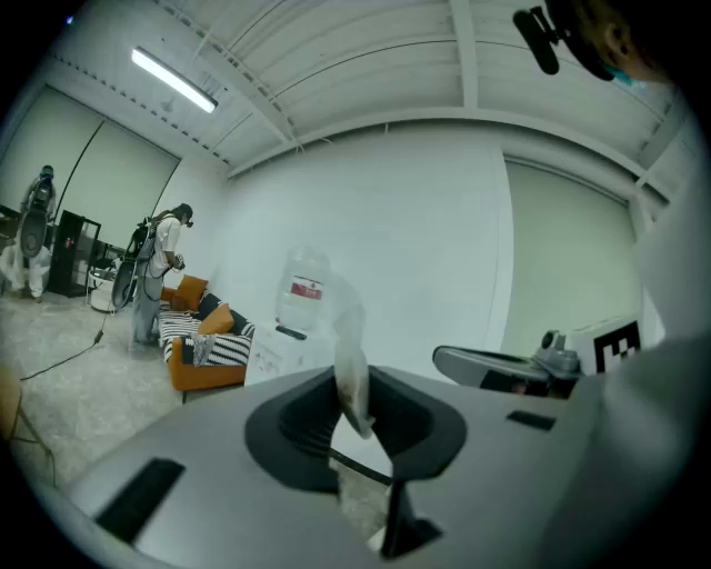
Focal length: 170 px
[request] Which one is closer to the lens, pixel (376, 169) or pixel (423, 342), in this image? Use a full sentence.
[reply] Between pixel (376, 169) and pixel (423, 342), the one that comes first in depth is pixel (423, 342).
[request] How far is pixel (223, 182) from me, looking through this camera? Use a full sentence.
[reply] Pixel (223, 182) lies at roughly 2349 mm from the camera.
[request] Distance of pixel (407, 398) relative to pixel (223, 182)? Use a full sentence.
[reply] Pixel (407, 398) lies at a distance from pixel (223, 182) of about 3871 mm.
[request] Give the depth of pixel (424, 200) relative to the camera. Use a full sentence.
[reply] Pixel (424, 200) is at a depth of 972 mm.
